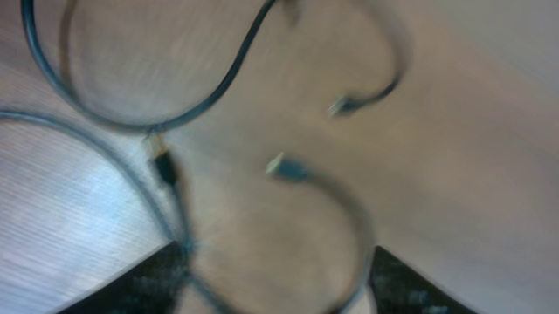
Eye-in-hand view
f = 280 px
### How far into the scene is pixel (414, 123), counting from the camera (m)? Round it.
~0.27 metres

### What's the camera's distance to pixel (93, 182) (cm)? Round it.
~18 centimetres

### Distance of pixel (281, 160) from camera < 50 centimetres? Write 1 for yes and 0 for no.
1

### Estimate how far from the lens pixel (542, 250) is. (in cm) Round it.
~29 centimetres

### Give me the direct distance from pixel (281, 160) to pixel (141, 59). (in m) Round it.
~0.13 metres

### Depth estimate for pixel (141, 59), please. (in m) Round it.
~0.20 metres

